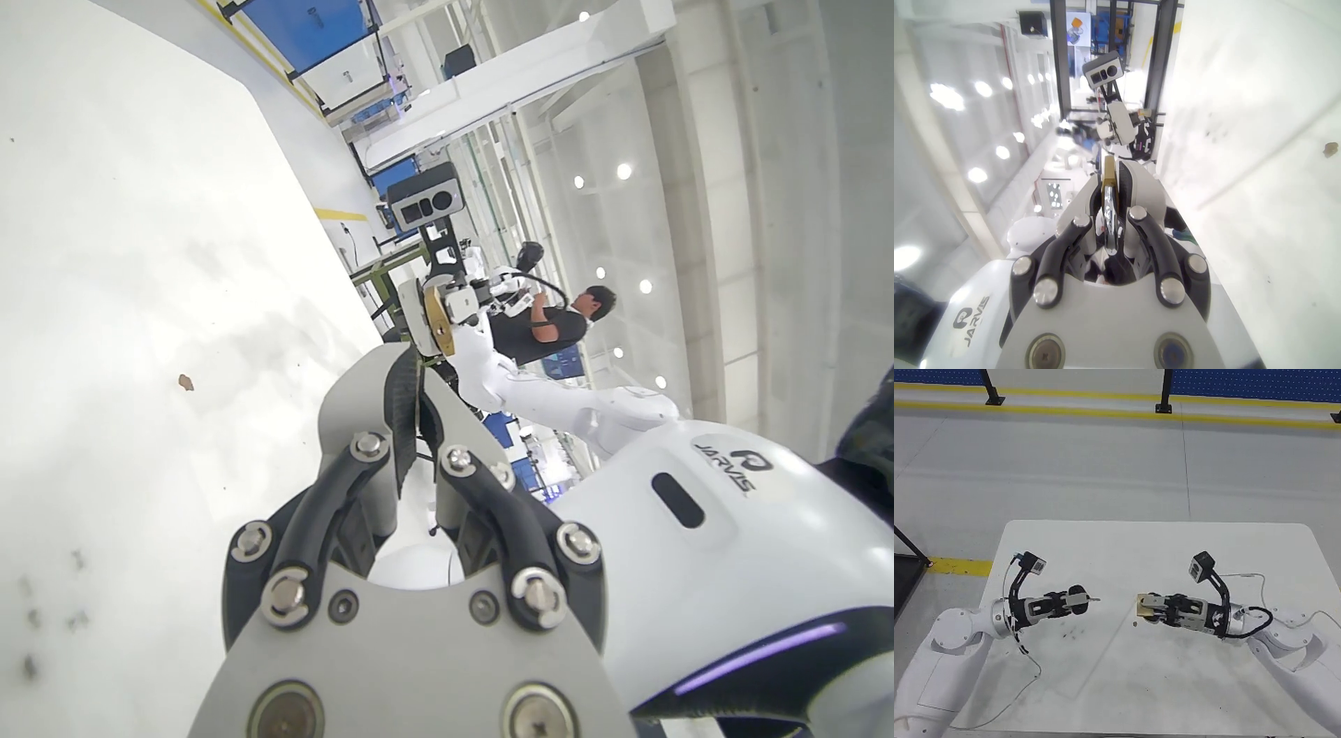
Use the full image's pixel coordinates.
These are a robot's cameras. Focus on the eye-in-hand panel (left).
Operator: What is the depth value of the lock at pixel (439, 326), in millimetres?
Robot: 235 millimetres
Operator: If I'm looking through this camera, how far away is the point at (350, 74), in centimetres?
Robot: 388.5 centimetres
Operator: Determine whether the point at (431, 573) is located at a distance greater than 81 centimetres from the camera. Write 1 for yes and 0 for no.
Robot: 0
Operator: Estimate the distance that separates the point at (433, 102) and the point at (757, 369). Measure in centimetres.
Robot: 482.8 centimetres
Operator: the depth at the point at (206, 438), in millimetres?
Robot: 250 millimetres
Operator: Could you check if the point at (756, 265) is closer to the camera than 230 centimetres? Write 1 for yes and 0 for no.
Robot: 0
